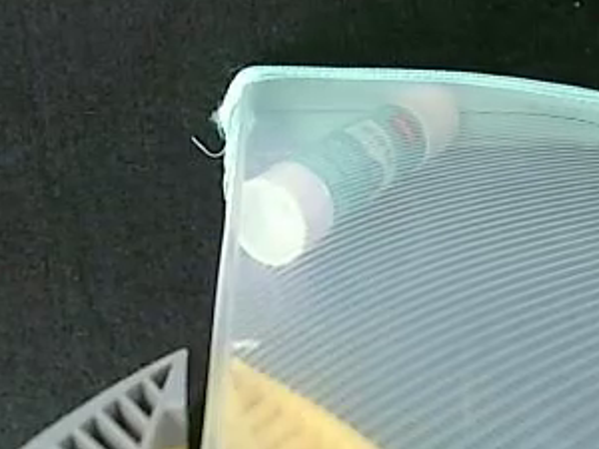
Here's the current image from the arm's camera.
Distance of the white-capped tube at pixel <320, 186> from the lens?
21.2 centimetres
Let me know the depth of the spot at <556, 228>.
21.0 centimetres
Tell me the distance between the camera and the spot at <86, 226>.
25.1 centimetres
Next, the distance between the white-capped tube at pixel <320, 186> and the spot at <576, 134>.
6.9 centimetres
Range to the spot at <0, 442>?
26.4 centimetres
Q: distance between the spot at <288, 170> and the spot at <0, 442>?
12.4 centimetres
Report the depth value at the spot at <576, 134>.
23.3 centimetres
What's the length of the vector from the spot at <556, 228> to the spot at <86, 226>?
12.5 centimetres
